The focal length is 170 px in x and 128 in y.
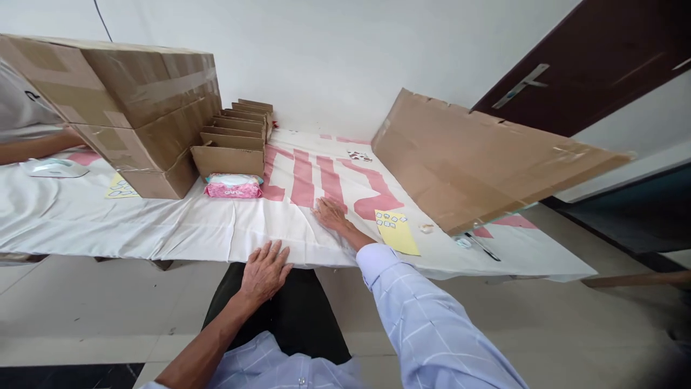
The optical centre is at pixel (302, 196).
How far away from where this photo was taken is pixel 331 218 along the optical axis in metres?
0.508

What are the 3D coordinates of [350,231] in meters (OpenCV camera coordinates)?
(0.129, 0.126, 0.458)

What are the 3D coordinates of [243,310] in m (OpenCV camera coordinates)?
(-0.112, 0.287, 0.321)

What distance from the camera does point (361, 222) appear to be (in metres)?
0.592

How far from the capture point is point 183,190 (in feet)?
1.812

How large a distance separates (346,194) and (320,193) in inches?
4.34

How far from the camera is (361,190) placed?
73.4 centimetres

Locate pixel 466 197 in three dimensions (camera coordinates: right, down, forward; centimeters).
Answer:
(54.2, 1.0, 56.0)

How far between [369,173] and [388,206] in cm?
27.2

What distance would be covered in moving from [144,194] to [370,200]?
770 mm

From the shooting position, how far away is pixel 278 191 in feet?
2.120

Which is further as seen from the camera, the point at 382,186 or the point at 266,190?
the point at 382,186

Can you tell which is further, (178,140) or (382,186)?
(382,186)

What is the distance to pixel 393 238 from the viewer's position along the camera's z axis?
1.844 ft

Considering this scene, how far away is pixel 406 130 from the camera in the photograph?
758 mm

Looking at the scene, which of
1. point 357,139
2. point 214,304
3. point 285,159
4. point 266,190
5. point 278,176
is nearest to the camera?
point 214,304

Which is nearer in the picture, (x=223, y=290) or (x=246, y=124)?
(x=223, y=290)

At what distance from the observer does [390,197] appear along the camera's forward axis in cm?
72.7

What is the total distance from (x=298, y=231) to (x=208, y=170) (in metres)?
0.397

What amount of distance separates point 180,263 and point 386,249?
97.0 cm

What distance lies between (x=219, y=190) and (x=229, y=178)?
6.1cm

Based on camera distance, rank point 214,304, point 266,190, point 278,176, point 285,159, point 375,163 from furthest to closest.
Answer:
point 375,163
point 285,159
point 278,176
point 266,190
point 214,304

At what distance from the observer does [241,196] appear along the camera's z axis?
0.578m
